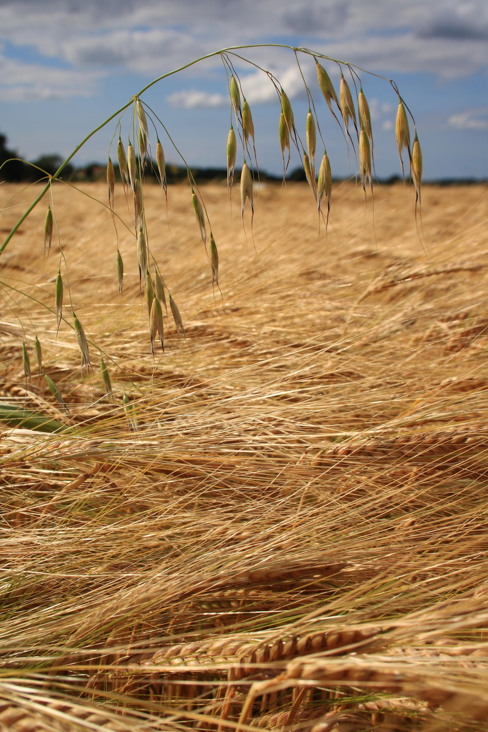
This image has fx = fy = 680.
* **the green oat spikelet at <402, 132> measured width (centimetres):** 0.5
* **the green oat spikelet at <402, 132> depth from viewpoint (centimetres):** 23.9
* **approx. length of the green oat spikelet at <402, 132> (centimetres):** 2.9
